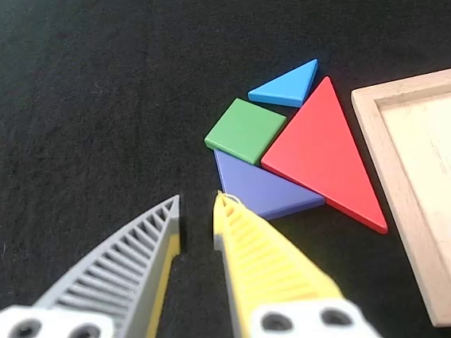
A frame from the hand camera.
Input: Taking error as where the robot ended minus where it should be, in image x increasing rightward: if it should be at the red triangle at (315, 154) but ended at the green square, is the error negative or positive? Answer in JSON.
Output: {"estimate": "negative"}
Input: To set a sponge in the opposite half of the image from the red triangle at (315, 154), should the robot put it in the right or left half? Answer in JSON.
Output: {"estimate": "left"}
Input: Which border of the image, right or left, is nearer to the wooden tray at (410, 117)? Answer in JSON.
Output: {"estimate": "right"}
